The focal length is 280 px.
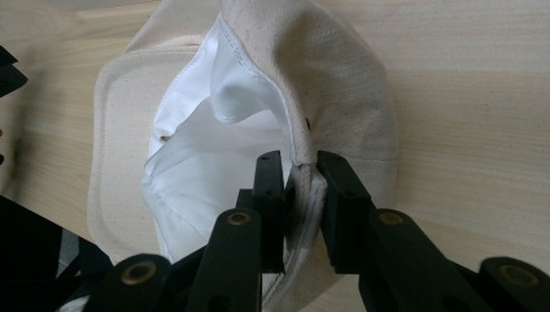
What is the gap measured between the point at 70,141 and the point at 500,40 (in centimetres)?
40.0

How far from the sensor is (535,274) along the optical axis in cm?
5.5

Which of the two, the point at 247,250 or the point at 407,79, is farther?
the point at 407,79

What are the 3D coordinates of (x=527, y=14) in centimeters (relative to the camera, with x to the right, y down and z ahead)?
(12.0, -6.6, 13.3)

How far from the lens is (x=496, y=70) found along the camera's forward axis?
0.139m

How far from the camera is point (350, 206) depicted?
73mm

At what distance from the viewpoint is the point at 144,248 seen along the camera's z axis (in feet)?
0.854

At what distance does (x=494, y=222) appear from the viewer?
140 millimetres

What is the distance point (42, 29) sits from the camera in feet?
1.168

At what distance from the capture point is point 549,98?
0.130 meters

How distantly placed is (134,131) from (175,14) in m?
0.112

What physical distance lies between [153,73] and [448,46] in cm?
22.4

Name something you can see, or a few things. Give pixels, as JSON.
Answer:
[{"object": "hat", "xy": [337, 72]}]

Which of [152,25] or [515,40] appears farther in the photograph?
[152,25]

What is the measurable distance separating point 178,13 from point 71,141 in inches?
8.29

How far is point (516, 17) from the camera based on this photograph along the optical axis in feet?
0.442

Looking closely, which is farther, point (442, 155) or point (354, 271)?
point (442, 155)

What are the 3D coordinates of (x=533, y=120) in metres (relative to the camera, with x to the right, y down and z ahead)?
(0.123, -0.017, 0.133)
